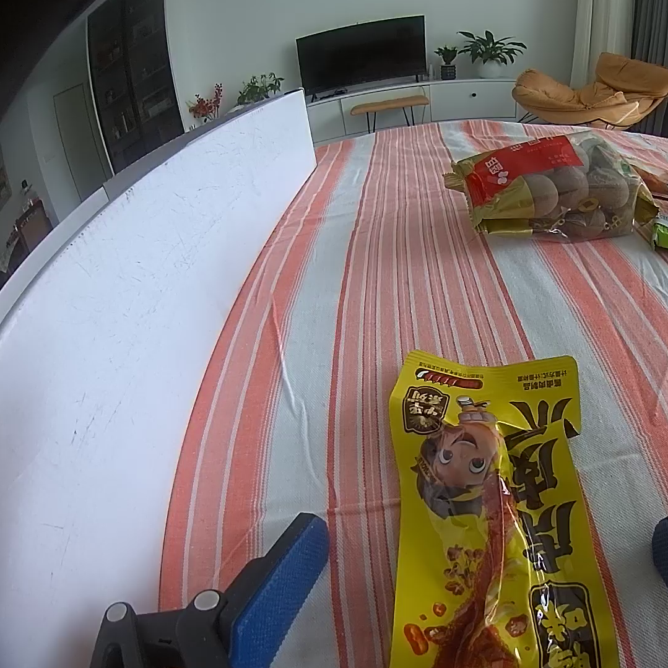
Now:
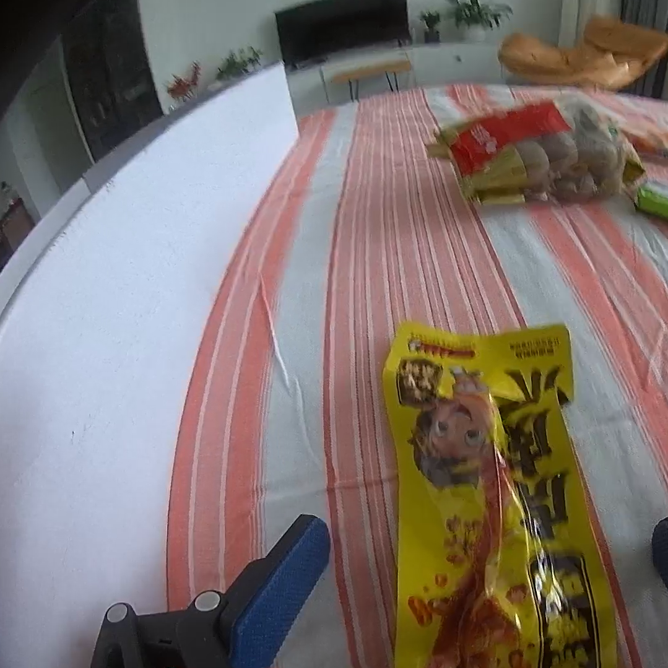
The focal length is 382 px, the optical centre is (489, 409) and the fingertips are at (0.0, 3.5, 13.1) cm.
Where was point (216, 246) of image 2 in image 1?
[230, 265]
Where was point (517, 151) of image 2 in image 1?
[526, 183]
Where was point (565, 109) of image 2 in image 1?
[578, 145]
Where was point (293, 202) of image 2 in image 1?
[308, 228]
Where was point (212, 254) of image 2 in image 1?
[225, 273]
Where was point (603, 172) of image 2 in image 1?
[614, 209]
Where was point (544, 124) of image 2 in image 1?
[556, 158]
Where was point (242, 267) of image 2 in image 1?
[255, 288]
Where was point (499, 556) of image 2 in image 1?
[500, 586]
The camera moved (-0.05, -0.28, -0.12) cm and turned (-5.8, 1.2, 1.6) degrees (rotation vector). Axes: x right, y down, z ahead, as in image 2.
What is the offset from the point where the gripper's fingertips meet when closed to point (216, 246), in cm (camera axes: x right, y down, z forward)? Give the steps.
In image 1: (230, 265)
Lens distortion: too large to triangulate
Depth ≈ 16.2 cm
Right of the camera ≈ -15.6 cm
Down from the camera ≈ -9.4 cm
From the fingertips = (right, down, depth) - fingertips = (-15.6, -9.4, 16.2) - (0.0, 3.5, 13.1) = (-15.6, -12.9, 3.1) cm
Between the fingers? no
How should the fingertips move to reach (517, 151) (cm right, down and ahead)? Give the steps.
In image 1: (526, 183)
Lens distortion: too large to triangulate
Depth ≈ 16.5 cm
Right of the camera ≈ 1.5 cm
Down from the camera ≈ -13.4 cm
From the fingertips = (right, down, depth) - fingertips = (1.5, -13.4, 16.5) - (0.0, 3.5, 13.1) = (1.5, -16.9, 3.4) cm
Between the fingers? no
